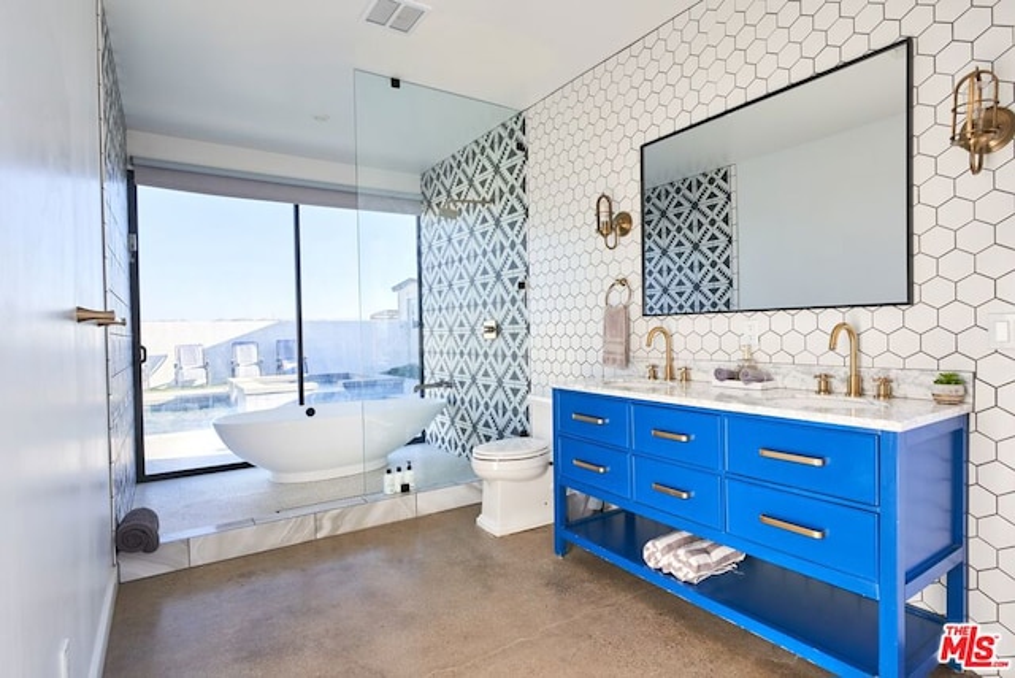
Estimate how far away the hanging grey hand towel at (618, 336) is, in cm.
302.0
